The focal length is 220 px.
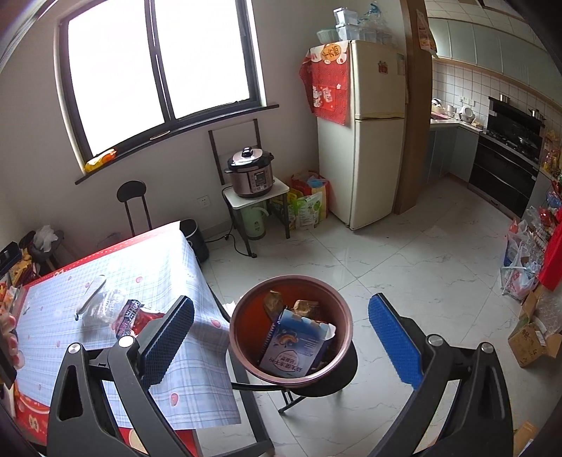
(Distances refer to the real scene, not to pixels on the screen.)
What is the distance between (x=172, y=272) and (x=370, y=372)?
0.996 meters

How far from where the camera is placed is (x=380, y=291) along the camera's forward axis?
3.978 ft

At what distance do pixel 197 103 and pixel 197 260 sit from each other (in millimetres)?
1171

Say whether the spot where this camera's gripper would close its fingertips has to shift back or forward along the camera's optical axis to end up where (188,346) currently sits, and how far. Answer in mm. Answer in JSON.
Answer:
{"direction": "forward", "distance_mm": 201}

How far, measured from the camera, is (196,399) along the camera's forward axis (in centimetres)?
25.8

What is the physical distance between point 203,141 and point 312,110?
0.846m

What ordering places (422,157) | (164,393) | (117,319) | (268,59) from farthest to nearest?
(422,157) > (268,59) > (117,319) > (164,393)

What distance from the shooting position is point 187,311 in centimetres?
10.5

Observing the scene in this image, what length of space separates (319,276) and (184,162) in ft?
3.971

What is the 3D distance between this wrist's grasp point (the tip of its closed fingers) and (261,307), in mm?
407

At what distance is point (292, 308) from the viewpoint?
487mm

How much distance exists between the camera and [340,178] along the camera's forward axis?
1.516m

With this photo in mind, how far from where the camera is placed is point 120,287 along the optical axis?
503 mm

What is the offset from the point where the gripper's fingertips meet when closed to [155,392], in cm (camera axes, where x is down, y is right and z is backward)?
(26.9, -24.0, -15.3)

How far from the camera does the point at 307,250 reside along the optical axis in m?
1.562

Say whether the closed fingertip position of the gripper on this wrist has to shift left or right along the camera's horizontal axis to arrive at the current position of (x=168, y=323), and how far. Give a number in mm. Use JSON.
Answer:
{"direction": "left", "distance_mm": 54}

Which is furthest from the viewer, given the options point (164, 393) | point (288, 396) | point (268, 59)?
point (268, 59)

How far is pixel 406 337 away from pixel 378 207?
1.714 metres

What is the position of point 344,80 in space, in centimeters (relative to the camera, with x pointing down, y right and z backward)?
(-91.5, 38.4, -101.2)

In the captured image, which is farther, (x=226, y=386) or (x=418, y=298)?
(x=418, y=298)

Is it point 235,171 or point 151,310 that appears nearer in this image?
point 151,310

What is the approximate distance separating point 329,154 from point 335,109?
0.367 m

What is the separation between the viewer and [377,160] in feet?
4.308

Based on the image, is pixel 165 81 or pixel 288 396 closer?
pixel 288 396

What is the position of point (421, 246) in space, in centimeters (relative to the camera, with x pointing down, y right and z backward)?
(9.6, 110.8, -143.3)

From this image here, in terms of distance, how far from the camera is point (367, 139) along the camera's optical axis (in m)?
1.177

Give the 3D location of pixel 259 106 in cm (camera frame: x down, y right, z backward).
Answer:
(-98.1, -15.6, -145.7)
